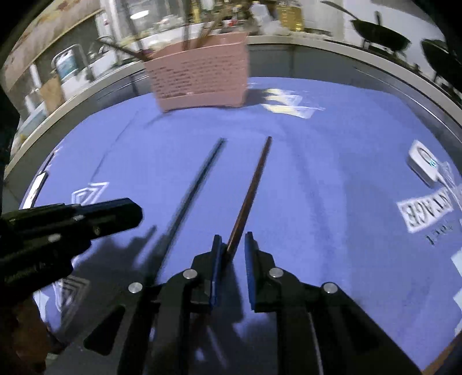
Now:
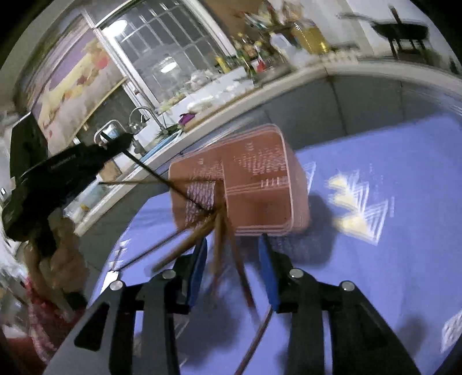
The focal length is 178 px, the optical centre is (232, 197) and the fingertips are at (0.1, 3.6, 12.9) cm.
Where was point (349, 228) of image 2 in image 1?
[280, 110]
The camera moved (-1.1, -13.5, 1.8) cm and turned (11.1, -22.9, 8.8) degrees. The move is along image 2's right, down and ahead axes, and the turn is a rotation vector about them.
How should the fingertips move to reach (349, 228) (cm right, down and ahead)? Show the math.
Same point in image 1: (280, 110)
Lens distortion: too large to triangulate
Depth by eye: about 18.8 cm
Right of the camera: about 14.8 cm
Down from the camera: about 4.0 cm
Offset = (right, down, depth) - fingertips = (14.8, 4.0, 18.8) - (0.1, 3.6, 12.9) = (14.7, 0.4, 5.9) cm
Between the fingers? no
